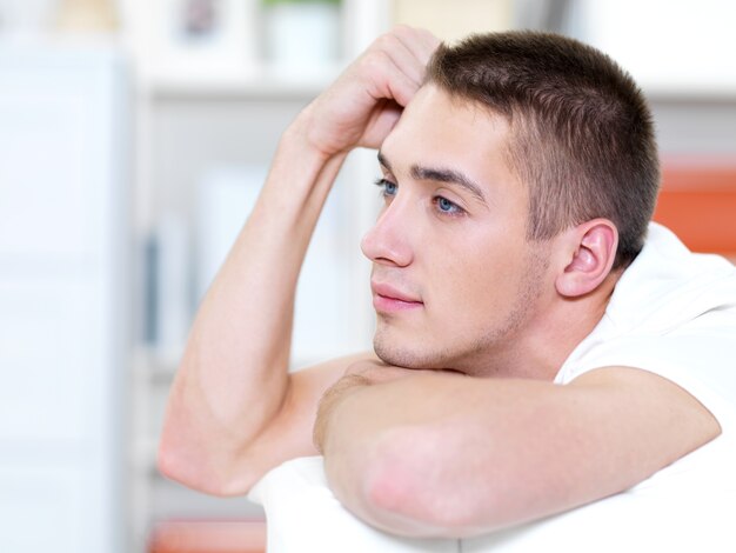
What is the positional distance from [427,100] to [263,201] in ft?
1.14

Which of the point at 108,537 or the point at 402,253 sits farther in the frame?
the point at 108,537

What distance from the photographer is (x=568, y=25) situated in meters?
2.80

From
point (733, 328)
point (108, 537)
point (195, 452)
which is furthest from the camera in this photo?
point (108, 537)

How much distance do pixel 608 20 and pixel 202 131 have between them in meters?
1.14

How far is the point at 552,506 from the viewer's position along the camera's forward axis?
0.88 m

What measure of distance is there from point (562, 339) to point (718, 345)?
0.25 metres

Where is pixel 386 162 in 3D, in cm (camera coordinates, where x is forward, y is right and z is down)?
(124, 2, -12)

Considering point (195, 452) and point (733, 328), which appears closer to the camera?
point (733, 328)

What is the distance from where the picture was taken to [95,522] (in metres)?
2.61

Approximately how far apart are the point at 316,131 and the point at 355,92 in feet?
0.29

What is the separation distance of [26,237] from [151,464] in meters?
0.69

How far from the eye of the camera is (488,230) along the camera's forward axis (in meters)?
1.17

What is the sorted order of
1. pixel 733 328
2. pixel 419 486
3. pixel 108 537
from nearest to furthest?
pixel 419 486 < pixel 733 328 < pixel 108 537

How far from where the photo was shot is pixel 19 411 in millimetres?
2613

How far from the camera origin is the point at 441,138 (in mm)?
1185

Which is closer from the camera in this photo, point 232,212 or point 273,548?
point 273,548

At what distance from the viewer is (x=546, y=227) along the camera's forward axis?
1.20 metres

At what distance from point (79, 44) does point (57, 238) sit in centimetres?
47

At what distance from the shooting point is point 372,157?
2770 mm

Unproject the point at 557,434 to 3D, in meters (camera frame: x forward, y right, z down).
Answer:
(0.88, 0.15, 0.12)

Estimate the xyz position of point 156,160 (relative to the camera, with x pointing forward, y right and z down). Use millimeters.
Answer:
(3127, -584, -320)

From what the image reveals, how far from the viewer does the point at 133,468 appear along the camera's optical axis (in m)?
2.77
